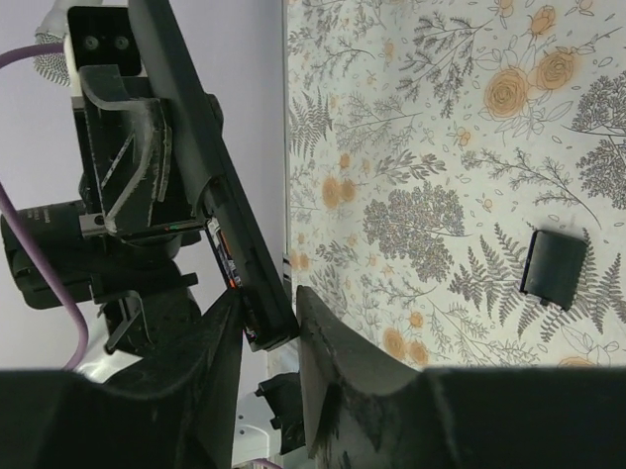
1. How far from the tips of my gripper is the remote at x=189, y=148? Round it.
0.06m.
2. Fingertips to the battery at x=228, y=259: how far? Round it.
0.02m.
